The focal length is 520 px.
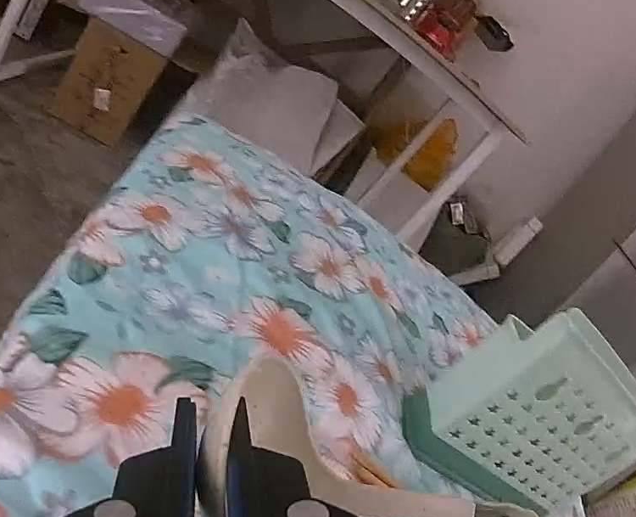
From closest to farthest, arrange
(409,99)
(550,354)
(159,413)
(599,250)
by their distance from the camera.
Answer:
(159,413), (550,354), (599,250), (409,99)

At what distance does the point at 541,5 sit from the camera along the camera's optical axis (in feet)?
6.610

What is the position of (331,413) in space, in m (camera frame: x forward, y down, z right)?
(0.282, 0.085, 0.009)

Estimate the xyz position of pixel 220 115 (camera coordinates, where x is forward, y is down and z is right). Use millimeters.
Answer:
(1463, -417, -274)

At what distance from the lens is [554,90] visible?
2180 mm

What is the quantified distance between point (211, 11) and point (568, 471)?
1.887 metres

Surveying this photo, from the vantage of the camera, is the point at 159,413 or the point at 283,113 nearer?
the point at 159,413

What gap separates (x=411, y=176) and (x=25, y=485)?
1.960 meters

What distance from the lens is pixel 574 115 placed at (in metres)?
2.224

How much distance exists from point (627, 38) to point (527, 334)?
2.467 meters

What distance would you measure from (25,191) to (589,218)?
7.118 feet

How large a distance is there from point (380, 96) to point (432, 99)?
1.533 feet

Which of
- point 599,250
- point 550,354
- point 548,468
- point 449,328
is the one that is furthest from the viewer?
point 599,250

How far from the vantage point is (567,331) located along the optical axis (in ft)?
0.949

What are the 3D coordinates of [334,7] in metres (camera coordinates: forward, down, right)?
(2.019, -1.048, 0.109)

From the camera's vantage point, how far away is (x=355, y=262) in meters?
0.439

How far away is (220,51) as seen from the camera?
4.873ft

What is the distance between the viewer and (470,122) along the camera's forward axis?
2.239m

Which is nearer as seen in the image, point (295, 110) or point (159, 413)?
point (159, 413)

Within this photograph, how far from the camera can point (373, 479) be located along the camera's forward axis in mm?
268

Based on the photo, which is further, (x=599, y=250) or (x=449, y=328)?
(x=599, y=250)

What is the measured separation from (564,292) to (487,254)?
456mm

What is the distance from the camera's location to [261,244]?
37.6 cm
